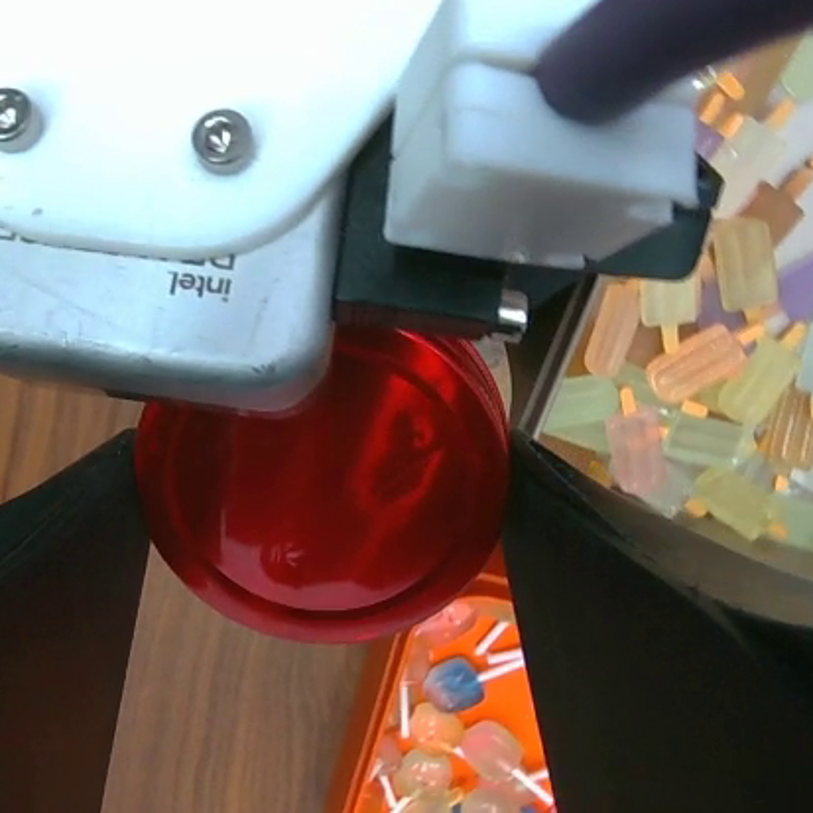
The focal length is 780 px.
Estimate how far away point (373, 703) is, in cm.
25.9
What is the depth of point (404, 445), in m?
0.122
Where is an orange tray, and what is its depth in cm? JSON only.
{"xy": [508, 699], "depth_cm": 29.3}
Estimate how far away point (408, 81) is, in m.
0.063
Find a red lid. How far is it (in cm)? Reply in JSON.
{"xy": [325, 522], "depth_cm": 12.6}
